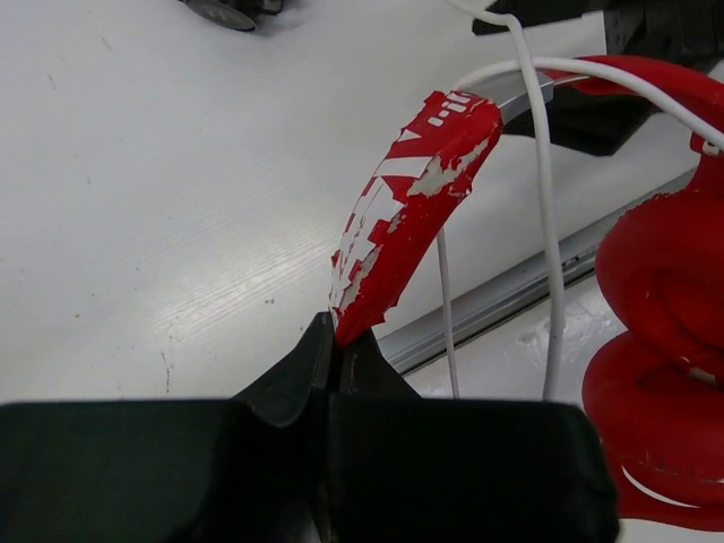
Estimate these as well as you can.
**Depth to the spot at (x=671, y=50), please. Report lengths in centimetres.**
17.3 cm from the camera.

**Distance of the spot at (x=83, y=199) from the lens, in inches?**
16.8 in or so.

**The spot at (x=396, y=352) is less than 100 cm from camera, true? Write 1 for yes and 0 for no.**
1

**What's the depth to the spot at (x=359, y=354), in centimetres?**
10.4 cm from the camera.

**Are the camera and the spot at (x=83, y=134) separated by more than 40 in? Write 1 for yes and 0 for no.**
0

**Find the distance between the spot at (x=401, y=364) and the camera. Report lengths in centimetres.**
43.4 cm.

